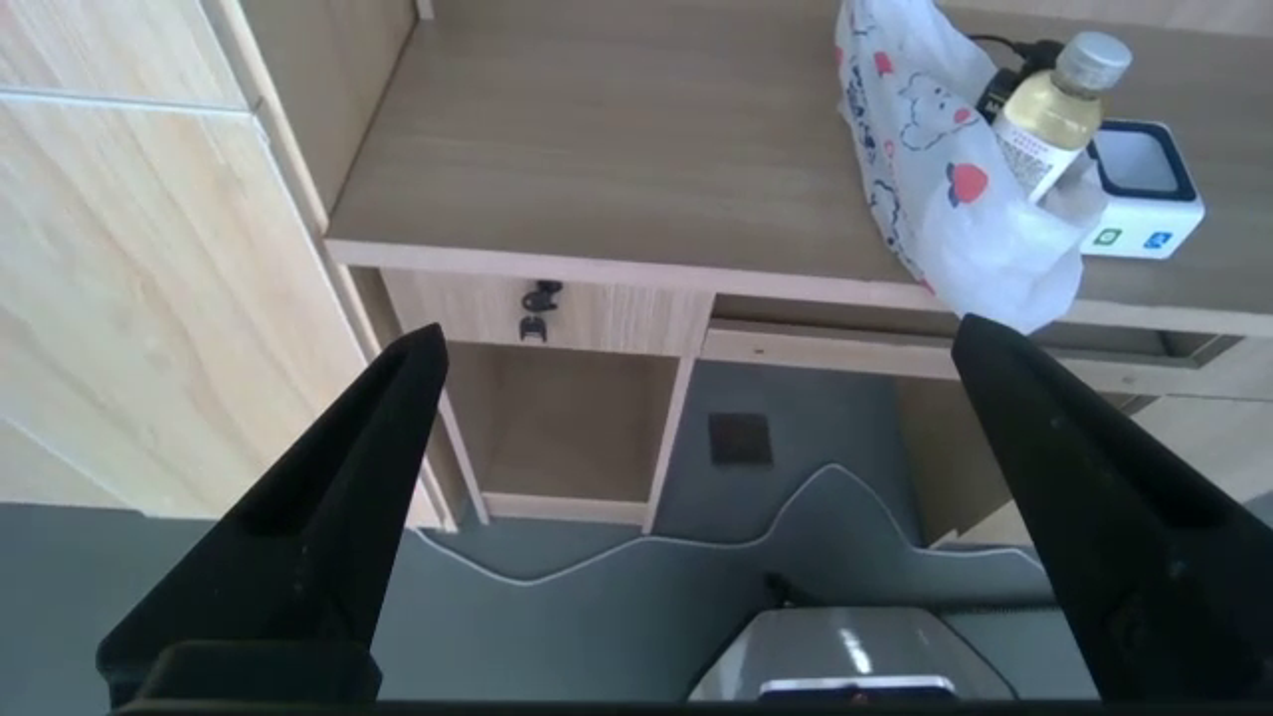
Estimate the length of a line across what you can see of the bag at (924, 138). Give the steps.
Physical size ≈ 27.6 cm
Edge pixels: (838, 51), (1075, 292)
Apparent size = sqrt((1075 - 838)^2 + (292 - 51)^2) = 338 px
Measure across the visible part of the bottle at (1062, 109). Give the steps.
Physical size ≈ 6.1 cm
Edge pixels: (1027, 79), (1093, 136)
Apparent size = sqrt((1093 - 1027)^2 + (136 - 79)^2) = 87 px
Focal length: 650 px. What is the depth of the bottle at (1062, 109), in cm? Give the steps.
Distance = focal length * physical size / apparent size = 650 * 6.1 / 87 = 45.6 cm
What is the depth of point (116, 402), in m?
0.678
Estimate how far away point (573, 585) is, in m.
1.016
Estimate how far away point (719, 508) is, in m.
1.100
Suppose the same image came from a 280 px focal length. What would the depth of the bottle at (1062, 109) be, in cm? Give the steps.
Distance = focal length * physical size / apparent size = 280 * 6.1 / 87 = 19.6 cm
